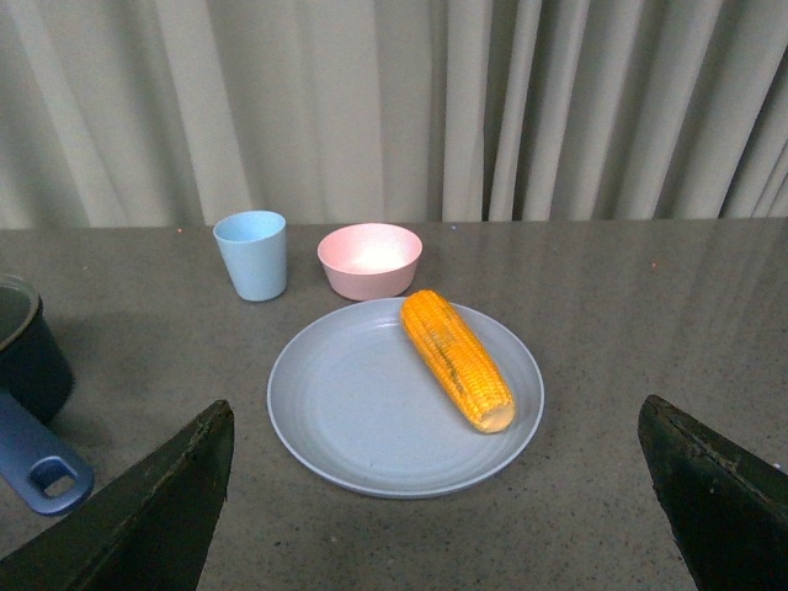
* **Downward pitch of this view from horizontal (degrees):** 33°
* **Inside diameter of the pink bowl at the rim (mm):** 104 mm
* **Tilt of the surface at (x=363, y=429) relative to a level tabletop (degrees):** 2°
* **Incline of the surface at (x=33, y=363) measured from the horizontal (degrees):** 85°
